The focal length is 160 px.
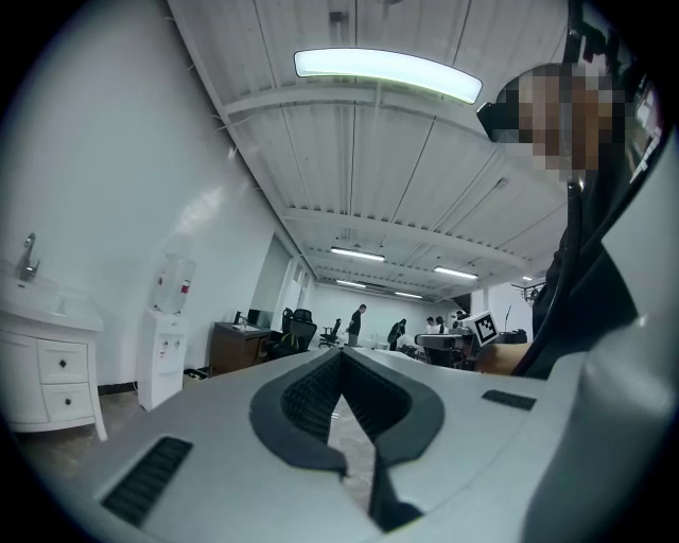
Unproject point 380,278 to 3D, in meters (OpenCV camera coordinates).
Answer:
(1.201, 0.242, 4.625)

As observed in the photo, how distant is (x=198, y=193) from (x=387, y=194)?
2327 mm

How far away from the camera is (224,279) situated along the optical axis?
191.2cm

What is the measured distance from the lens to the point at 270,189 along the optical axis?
2289 mm

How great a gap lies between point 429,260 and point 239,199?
4.118 metres

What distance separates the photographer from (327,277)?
15.152ft

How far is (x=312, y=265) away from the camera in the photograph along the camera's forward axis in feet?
14.942

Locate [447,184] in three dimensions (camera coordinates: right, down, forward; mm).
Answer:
(1349, -1083, 1646)

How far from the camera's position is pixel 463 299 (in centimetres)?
458.7

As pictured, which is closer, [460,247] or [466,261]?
[460,247]

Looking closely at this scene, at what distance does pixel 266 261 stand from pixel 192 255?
6.188 ft

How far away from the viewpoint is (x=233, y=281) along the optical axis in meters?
2.119

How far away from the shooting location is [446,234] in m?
2.602

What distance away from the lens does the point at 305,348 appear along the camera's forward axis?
2.217 metres

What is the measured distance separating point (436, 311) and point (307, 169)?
5104 millimetres

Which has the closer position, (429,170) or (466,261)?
(429,170)

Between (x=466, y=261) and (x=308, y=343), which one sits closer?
(x=308, y=343)
